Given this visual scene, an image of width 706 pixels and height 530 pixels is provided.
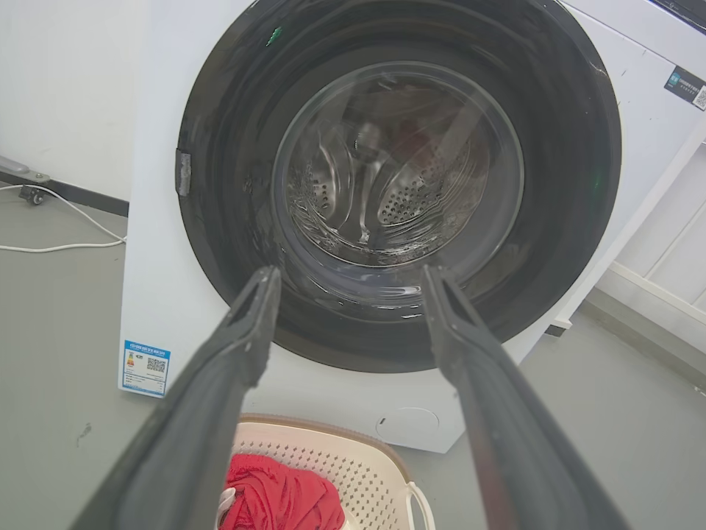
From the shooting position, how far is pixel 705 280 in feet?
4.80

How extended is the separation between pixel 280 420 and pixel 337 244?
0.879 ft

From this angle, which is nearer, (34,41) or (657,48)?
(657,48)

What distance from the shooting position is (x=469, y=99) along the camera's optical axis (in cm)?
39.5

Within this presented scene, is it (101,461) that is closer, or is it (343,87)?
(343,87)

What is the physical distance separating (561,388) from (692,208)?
3.529 feet

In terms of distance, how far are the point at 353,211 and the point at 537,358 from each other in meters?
0.98

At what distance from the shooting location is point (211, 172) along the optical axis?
39.1 cm

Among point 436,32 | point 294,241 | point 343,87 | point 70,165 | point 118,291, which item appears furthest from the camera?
point 70,165

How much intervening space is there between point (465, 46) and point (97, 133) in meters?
1.00

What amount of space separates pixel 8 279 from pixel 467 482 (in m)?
1.03

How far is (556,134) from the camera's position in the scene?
14.79 inches

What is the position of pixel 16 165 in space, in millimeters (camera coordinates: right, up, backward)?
(-938, 277, -965)

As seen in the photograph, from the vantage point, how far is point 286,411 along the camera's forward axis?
63.2 centimetres

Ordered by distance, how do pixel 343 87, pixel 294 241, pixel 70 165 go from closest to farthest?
pixel 343 87, pixel 294 241, pixel 70 165

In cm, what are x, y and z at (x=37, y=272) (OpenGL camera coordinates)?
(-70.4, -1.8, -78.6)

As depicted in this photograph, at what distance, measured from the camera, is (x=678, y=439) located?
3.458 ft

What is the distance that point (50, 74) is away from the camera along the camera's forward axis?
0.86m

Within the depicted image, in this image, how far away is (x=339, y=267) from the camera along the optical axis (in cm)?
53.5

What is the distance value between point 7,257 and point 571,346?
1713mm

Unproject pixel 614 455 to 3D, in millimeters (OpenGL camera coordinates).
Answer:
(680, -497, -918)

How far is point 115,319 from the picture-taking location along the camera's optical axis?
0.76m

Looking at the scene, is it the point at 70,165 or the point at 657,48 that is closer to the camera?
the point at 657,48
